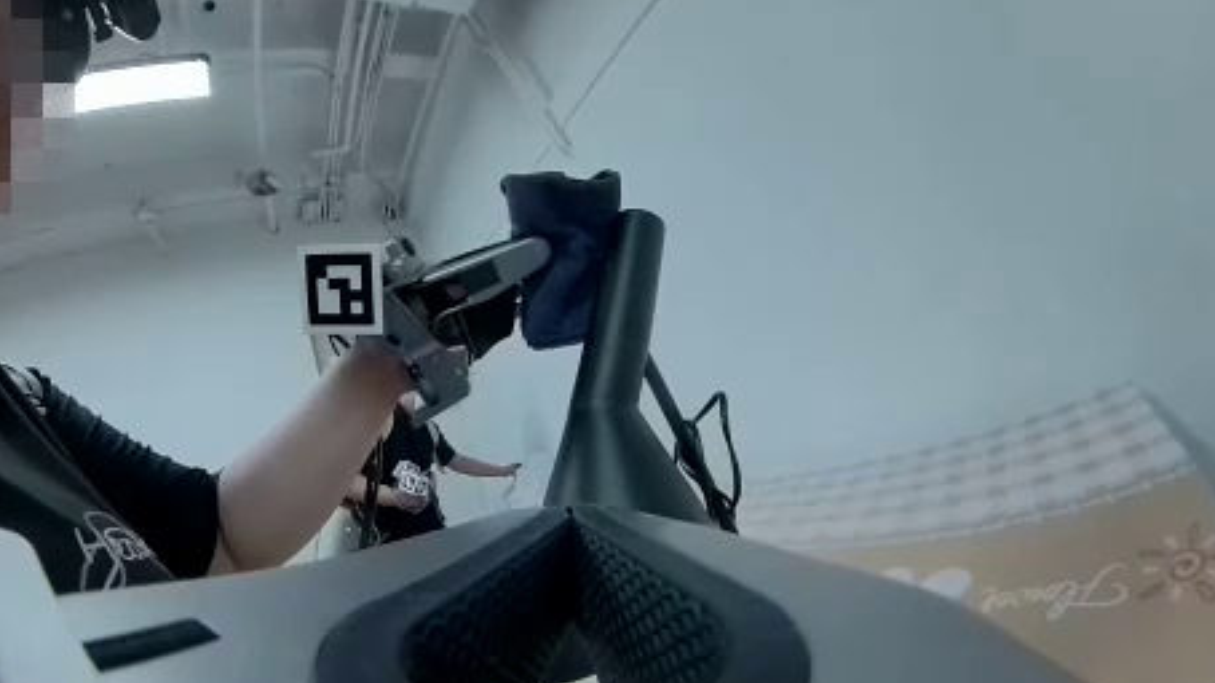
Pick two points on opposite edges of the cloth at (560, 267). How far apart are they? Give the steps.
Actual size ~ 14.1 cm
Endpoints: (560, 175), (560, 344)
Size in pixels = 344 - 175 = 169 px
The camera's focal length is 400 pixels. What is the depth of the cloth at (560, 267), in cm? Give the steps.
Distance = focal length * actual size / size in pixels = 400 * 14.1 / 169 = 33.4 cm
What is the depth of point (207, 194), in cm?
198.3
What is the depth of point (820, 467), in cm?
89.5
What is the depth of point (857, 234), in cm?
77.7
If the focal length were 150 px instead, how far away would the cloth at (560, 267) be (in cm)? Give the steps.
Distance = focal length * actual size / size in pixels = 150 * 14.1 / 169 = 12.5 cm
